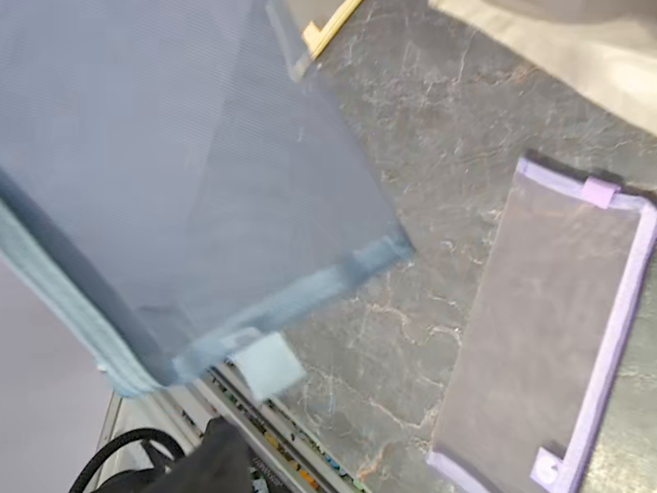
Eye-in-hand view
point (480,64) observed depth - 42.0 cm
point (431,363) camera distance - 44.9 cm
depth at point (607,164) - 33.4 cm
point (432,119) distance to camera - 45.8 cm
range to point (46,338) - 77.4 cm
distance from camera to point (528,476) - 37.8 cm
